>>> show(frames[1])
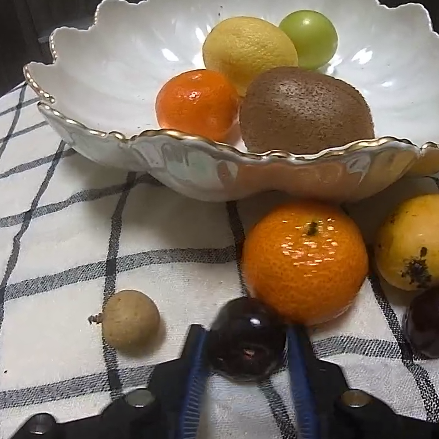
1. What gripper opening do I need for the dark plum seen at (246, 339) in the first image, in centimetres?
2.6 cm
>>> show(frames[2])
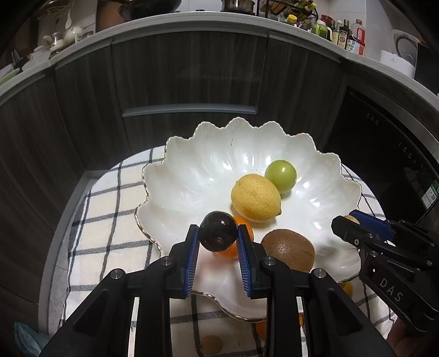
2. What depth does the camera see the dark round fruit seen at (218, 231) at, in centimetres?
10.9 cm
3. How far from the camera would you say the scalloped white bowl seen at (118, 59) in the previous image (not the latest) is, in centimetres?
21.9 cm
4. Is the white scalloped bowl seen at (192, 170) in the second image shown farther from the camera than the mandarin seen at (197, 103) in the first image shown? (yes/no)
yes
